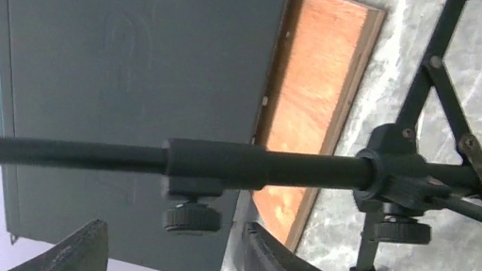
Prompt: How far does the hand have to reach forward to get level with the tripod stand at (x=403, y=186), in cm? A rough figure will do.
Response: 2 centimetres

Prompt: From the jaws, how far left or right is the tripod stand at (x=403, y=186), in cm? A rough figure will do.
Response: Right: 9 centimetres

